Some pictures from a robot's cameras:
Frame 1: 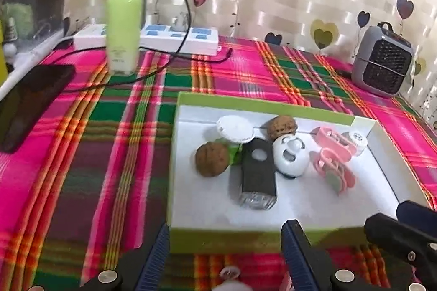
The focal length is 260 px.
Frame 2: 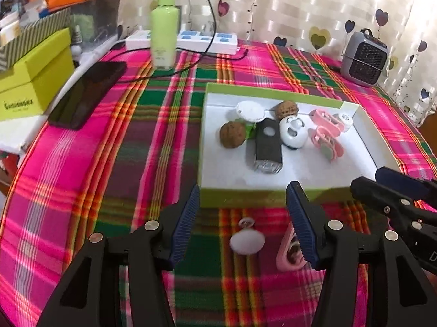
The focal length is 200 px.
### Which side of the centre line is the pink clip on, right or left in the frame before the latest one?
right

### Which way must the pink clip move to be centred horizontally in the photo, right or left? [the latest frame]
left

